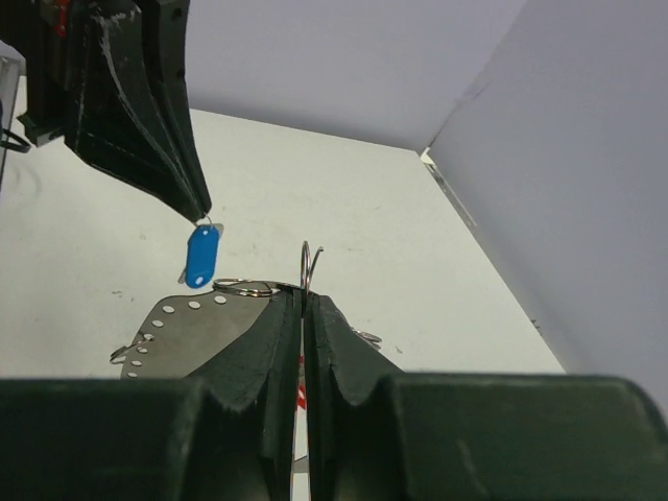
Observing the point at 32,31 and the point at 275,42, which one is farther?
the point at 275,42

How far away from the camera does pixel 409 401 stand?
0.117ft

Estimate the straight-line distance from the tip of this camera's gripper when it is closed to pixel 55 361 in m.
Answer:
0.313

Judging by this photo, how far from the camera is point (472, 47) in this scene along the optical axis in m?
0.813

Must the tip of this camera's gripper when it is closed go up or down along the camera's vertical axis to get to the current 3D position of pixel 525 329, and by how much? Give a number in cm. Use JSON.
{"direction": "down", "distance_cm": 10.1}

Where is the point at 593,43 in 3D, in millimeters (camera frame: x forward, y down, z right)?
(682, -306, 382)

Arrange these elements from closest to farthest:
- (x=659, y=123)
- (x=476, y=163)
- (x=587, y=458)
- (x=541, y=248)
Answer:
(x=587, y=458) → (x=659, y=123) → (x=541, y=248) → (x=476, y=163)

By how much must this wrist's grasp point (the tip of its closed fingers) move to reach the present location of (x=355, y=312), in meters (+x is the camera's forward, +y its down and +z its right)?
(0.409, 0.058, 0.036)

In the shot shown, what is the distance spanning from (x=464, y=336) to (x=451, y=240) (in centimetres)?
20.6

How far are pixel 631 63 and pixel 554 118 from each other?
12.3cm

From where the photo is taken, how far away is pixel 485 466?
0.105ft

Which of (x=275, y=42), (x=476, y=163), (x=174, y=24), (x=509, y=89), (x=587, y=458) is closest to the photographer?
(x=587, y=458)

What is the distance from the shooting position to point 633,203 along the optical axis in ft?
2.073

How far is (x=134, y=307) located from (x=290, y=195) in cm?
30.0

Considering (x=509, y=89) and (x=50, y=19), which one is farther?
(x=509, y=89)

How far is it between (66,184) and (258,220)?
0.227m

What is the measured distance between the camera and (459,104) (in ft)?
2.980

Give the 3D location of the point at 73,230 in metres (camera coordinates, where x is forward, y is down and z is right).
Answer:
(0.453, -0.021, -0.270)

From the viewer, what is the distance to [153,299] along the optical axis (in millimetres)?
442

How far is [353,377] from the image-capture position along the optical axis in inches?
3.29

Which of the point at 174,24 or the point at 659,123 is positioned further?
the point at 659,123

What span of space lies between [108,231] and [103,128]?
0.267 metres

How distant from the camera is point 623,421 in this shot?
0.114 ft

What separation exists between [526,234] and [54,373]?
703mm

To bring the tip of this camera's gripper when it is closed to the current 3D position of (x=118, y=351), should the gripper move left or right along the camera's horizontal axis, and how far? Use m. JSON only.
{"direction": "left", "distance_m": 0.178}

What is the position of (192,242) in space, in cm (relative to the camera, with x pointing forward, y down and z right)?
(27.5, -0.5, -8.7)

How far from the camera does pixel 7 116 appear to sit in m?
0.510
